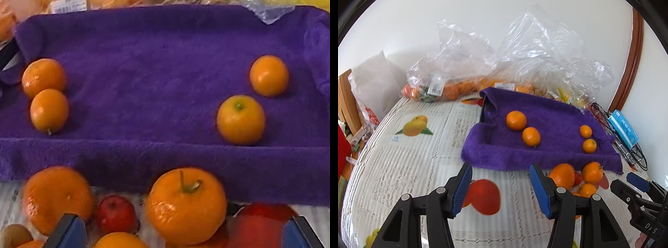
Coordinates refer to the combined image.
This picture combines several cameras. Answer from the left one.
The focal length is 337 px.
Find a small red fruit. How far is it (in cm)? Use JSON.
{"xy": [116, 213], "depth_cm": 18.6}
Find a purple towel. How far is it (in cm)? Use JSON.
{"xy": [155, 45], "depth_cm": 34.5}
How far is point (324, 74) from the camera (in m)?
0.262
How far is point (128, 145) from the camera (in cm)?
19.7
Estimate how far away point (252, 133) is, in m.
0.219
